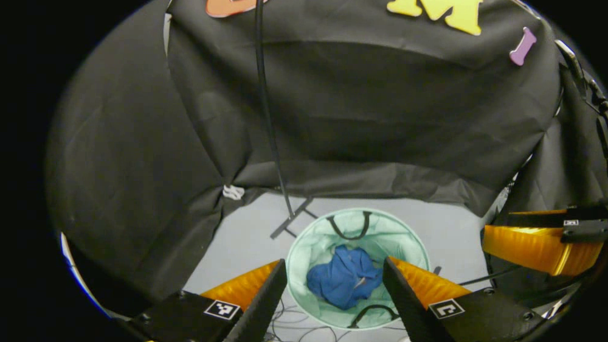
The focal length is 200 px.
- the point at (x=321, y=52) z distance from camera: 476 mm
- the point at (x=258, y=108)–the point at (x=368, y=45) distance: 456 mm
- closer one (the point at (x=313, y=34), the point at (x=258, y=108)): the point at (x=313, y=34)
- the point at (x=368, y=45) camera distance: 432 mm
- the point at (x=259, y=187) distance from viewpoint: 1029 mm
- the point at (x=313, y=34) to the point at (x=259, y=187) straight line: 845 mm
